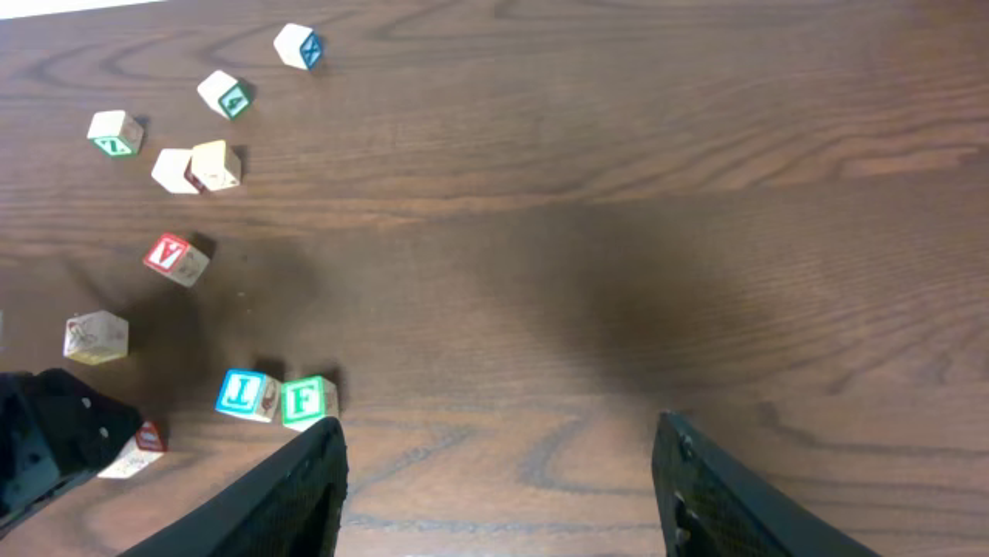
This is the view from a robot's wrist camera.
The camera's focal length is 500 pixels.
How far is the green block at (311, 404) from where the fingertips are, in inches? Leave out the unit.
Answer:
11.3
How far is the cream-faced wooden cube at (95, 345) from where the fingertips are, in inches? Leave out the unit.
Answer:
16.3
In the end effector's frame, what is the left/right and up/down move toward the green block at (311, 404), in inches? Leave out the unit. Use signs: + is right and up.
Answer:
-4.9, -6.1
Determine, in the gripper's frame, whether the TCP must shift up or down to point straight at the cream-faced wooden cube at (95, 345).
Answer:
down
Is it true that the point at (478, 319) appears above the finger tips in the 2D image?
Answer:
yes
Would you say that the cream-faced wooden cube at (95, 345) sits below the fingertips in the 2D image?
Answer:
no
